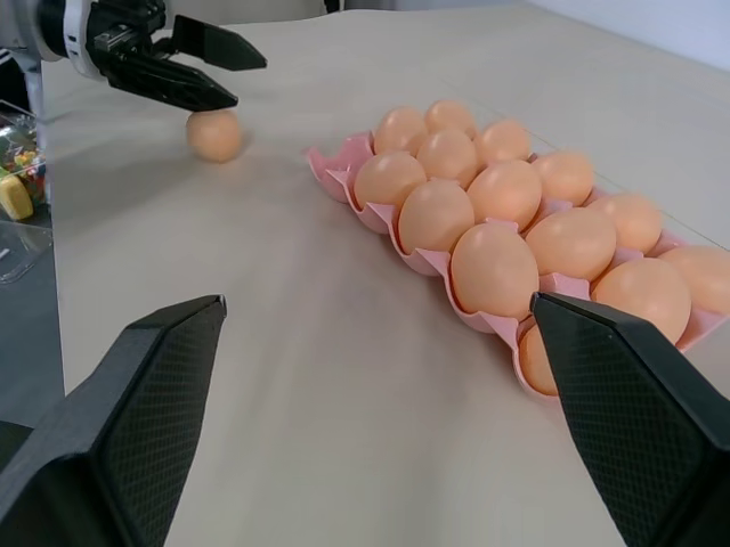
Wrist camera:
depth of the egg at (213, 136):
0.327 meters
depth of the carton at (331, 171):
0.291 meters
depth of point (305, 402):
0.206 meters
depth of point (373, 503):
0.174 meters
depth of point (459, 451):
0.190 meters
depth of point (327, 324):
0.240 meters
